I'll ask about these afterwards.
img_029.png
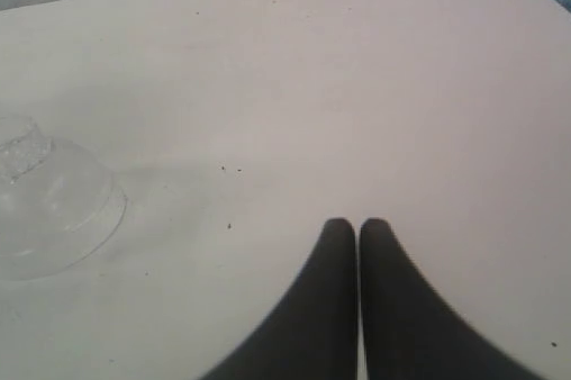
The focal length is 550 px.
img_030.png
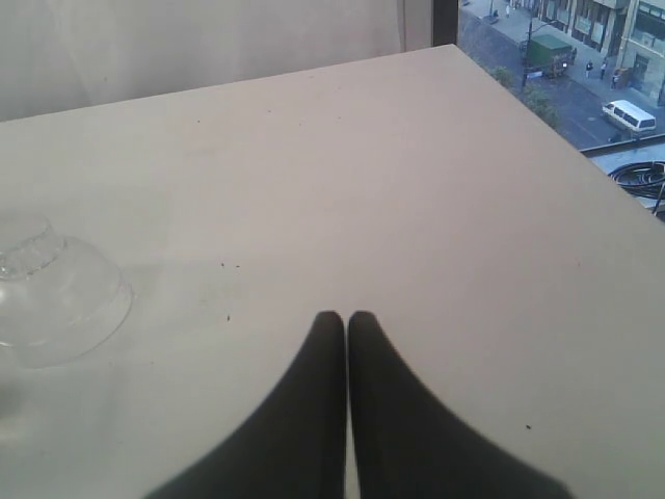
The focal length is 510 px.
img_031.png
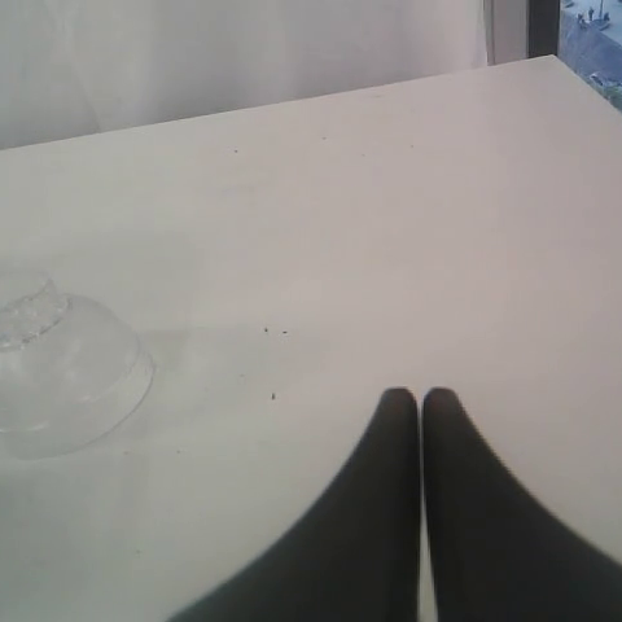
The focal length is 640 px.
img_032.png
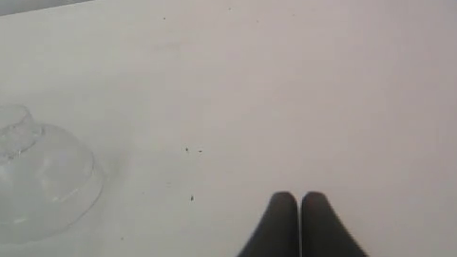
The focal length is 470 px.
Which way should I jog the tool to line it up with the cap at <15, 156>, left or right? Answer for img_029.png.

left

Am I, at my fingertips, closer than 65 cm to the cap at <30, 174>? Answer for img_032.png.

yes

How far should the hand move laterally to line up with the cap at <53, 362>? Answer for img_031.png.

18.2 cm left

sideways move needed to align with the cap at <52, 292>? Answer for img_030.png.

18.2 cm left

